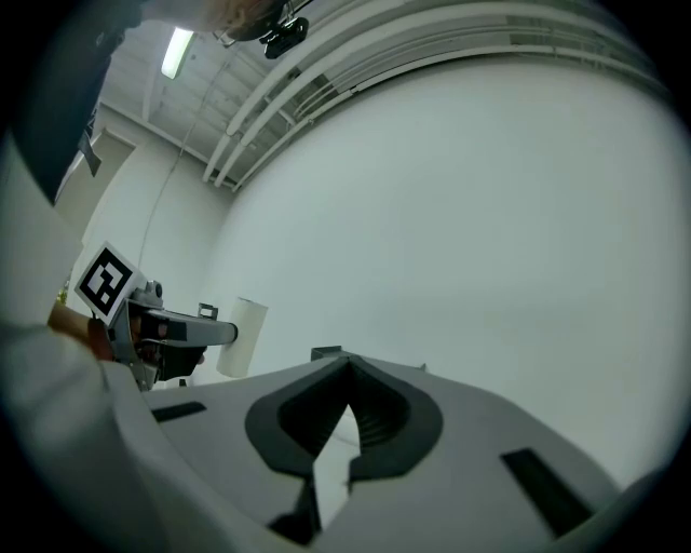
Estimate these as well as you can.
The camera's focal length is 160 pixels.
How much further from the lens than the spot at (288,231) is the spot at (219,272)? Roughly is fine. Answer in a sentence.
From the viewpoint, the spot at (219,272) is farther than the spot at (288,231) by approximately 46 centimetres.
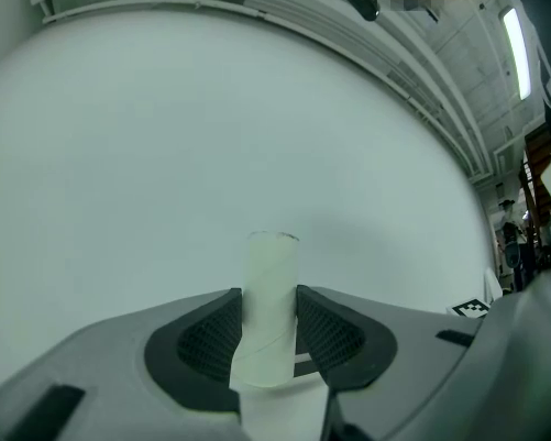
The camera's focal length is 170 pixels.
How much further from the lens than the spot at (346,102) is the spot at (316,56)? Roughly is fine. Answer in a sentence.
From the viewpoint, the spot at (316,56) is farther than the spot at (346,102) by approximately 11 centimetres.
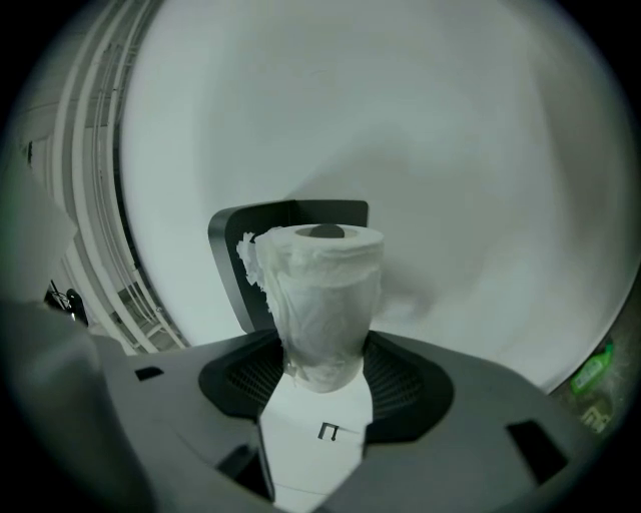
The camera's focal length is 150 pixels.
How much further from the lens than the spot at (410,150) is the spot at (427,258)? Roughly is fine. Answer in a sentence.
From the viewpoint, the spot at (427,258) is farther than the spot at (410,150) by approximately 3 centimetres.
